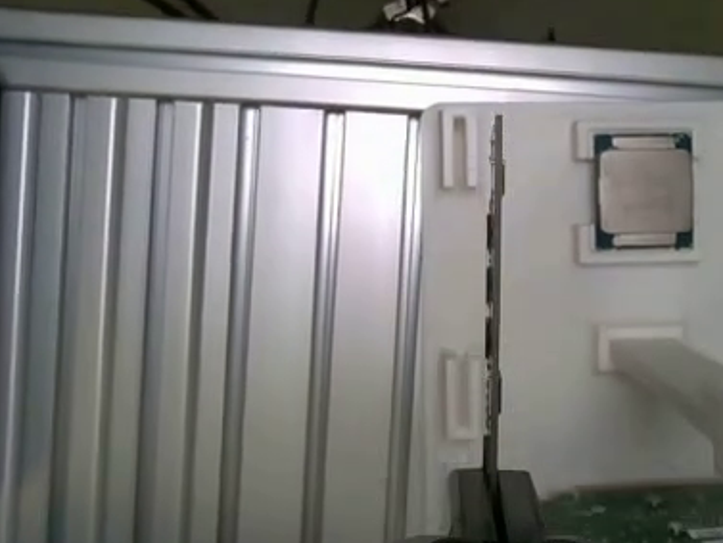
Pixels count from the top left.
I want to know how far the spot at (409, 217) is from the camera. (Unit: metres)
0.357 m

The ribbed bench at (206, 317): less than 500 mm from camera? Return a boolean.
true

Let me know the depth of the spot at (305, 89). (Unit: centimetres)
35.3 cm

